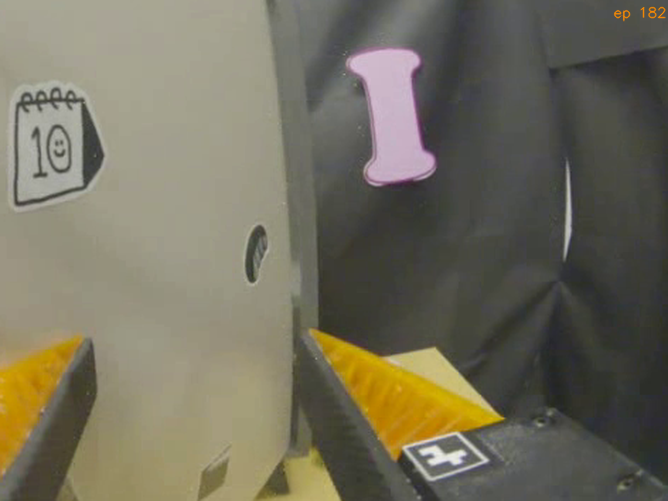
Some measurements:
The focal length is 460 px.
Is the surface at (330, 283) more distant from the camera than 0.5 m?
yes
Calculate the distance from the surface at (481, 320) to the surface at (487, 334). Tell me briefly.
About 0.049 m, straight-line.
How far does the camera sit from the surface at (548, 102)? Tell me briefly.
The surface at (548, 102) sits about 0.846 m away.
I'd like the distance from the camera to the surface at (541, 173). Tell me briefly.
The surface at (541, 173) sits about 0.890 m away.
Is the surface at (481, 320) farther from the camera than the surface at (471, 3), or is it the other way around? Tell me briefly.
The surface at (481, 320) is the farther one.
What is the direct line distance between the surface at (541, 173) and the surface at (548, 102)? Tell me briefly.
Just about 0.166 m.
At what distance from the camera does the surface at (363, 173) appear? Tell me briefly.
Somewhere near 0.863 m.
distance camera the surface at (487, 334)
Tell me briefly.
The surface at (487, 334) sits about 0.996 m away.
